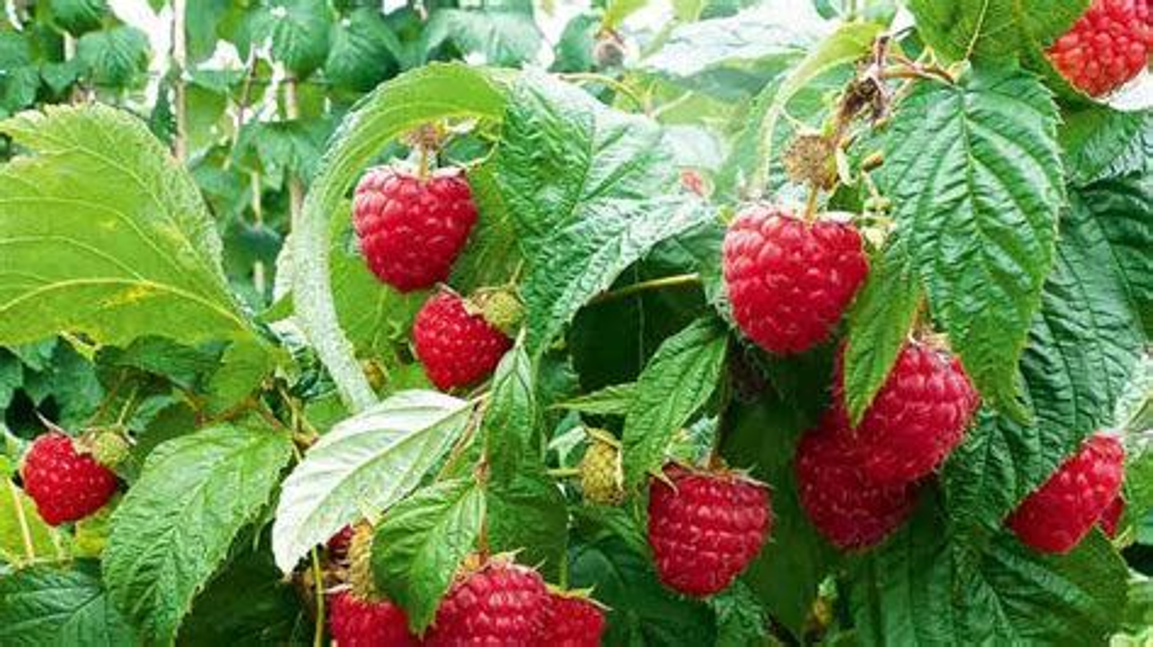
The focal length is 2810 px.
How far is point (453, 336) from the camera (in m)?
0.50
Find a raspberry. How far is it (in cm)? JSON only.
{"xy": [791, 276], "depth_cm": 43.7}
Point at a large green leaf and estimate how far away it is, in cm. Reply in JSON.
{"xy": [979, 210], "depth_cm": 42.2}
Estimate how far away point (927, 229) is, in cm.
42.2
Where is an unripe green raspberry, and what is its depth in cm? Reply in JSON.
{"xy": [602, 470], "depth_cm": 49.1}
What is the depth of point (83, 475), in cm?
57.5
